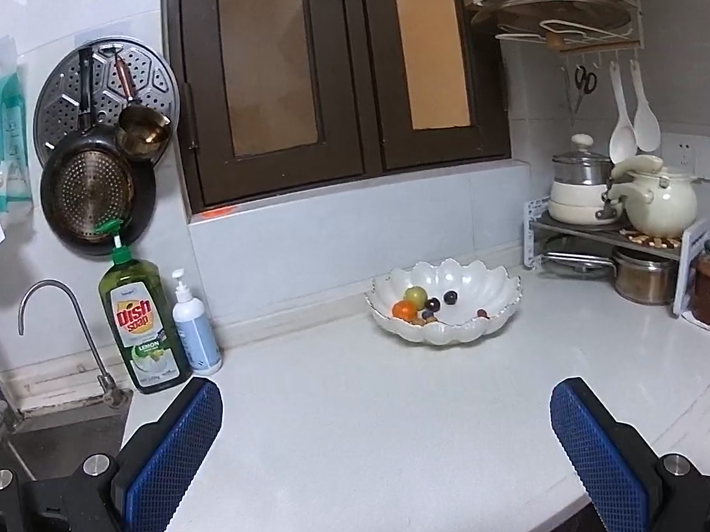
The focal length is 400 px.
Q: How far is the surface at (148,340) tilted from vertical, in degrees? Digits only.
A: 1
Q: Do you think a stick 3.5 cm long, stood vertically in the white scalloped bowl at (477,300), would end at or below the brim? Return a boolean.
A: True
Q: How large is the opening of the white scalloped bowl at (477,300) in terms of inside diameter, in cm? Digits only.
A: 26.5
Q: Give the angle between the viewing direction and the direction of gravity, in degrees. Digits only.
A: 71
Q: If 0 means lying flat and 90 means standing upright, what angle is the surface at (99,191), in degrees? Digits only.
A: 90
